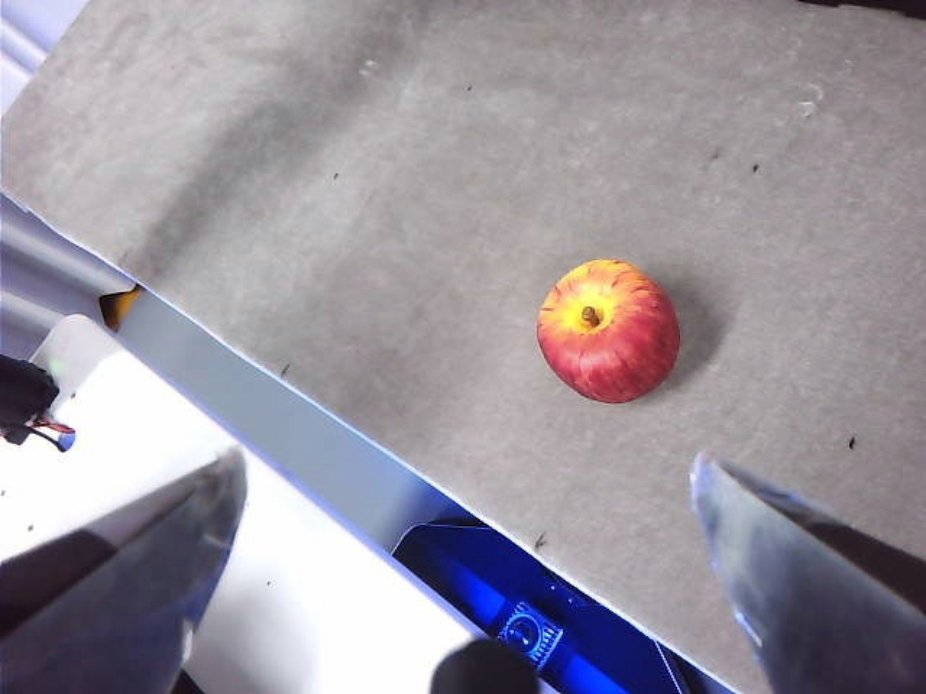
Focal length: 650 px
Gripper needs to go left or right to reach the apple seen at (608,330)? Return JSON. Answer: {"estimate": "right"}
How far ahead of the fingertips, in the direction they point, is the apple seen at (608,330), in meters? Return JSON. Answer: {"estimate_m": 0.180}
